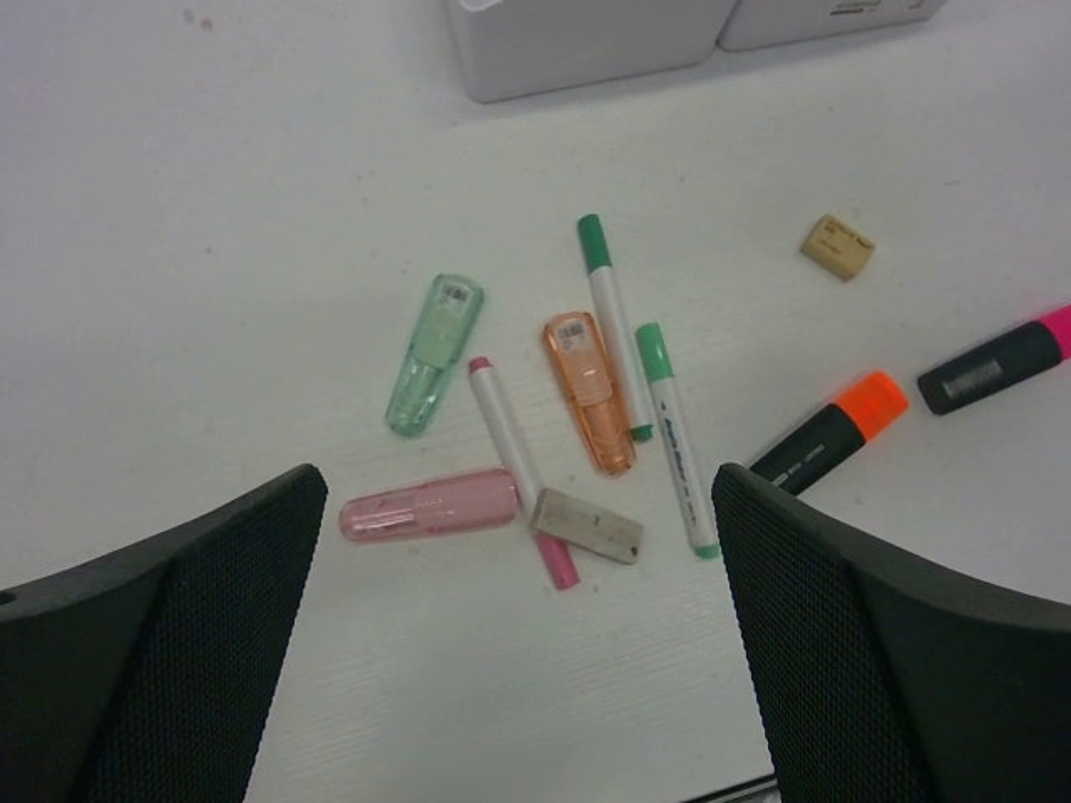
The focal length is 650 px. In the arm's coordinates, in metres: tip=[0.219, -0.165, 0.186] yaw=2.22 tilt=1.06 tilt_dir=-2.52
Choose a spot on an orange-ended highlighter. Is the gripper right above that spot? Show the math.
Orange-ended highlighter: at (571, 335)
Where the gripper would land: (502, 532)
Error right in the image ≈ 0.032 m
Error up in the image ≈ 0.097 m
Image right, in the arm's axes = (cos(yaw), sin(yaw)) = (cos(2.22), sin(2.22)) = (-0.605, 0.797)
Image up, in the arm's axes = (-sin(yaw), cos(yaw)) = (-0.797, -0.605)
Move = error right × image right + error up × image up = 0.032 × (-0.605, 0.797) + 0.097 × (-0.797, -0.605) = (-0.097, -0.033) m
New position = tip + move = (0.219, -0.165) + (-0.097, -0.033) = (0.122, -0.198) m
Length of the move = √((-0.097)² + (-0.033)²) = 0.102 m
Lined up (within 0.02 m)? 0.102 ≥ 0.02, so no
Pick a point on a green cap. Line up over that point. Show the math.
Green cap: at (648, 335)
Where the gripper would land: (502, 532)
Error right in the image ≈ 0.074 m
Error up in the image ≈ 0.101 m
Image right, in the arm's axes = (cos(yaw), sin(yaw)) = (cos(2.22), sin(2.22)) = (-0.605, 0.797)
Image up, in the arm's axes = (-sin(yaw), cos(yaw)) = (-0.797, -0.605)
Move = error right × image right + error up × image up = 0.074 × (-0.605, 0.797) + 0.101 × (-0.797, -0.605) = (-0.125, -0.002) m
New position = tip + move = (0.219, -0.165) + (-0.125, -0.002) = (0.094, -0.167) m
Length of the move = √((-0.125)² + (-0.002)²) = 0.125 m
Lined up already (within 0.02 m)? 0.125 ≥ 0.02, so no
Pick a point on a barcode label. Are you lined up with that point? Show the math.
Barcode label: at (983, 375)
Where the gripper would land: (502, 532)
Error right in the image ≈ 0.251 m
Error up in the image ≈ 0.081 m
Image right, in the arm's axes = (cos(yaw), sin(yaw)) = (cos(2.22), sin(2.22)) = (-0.605, 0.797)
Image up, in the arm's axes = (-sin(yaw), cos(yaw)) = (-0.797, -0.605)
Move = error right × image right + error up × image up = 0.251 × (-0.605, 0.797) + 0.081 × (-0.797, -0.605) = (-0.216, 0.151) m
New position = tip + move = (0.219, -0.165) + (-0.216, 0.151) = (0.003, -0.014) m
Length of the move = √((-0.216)² + 0.151²) = 0.264 m
Lined up (within 0.02 m)? 0.264 ≥ 0.02, so no
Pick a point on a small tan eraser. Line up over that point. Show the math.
Small tan eraser: at (834, 243)
Where the gripper would land: (502, 532)
Error right in the image ≈ 0.175 m
Error up in the image ≈ 0.153 m
Image right, in the arm's axes = (cos(yaw), sin(yaw)) = (cos(2.22), sin(2.22)) = (-0.605, 0.797)
Image up, in the arm's axes = (-sin(yaw), cos(yaw)) = (-0.797, -0.605)
Move = error right × image right + error up × image up = 0.175 × (-0.605, 0.797) + 0.153 × (-0.797, -0.605) = (-0.228, 0.047) m
New position = tip + move = (0.219, -0.165) + (-0.228, 0.047) = (-0.009, -0.118) m
Length of the move = √((-0.228)² + 0.047²) = 0.233 m
Lined up already (within 0.02 m)? 0.233 ≥ 0.02, so no
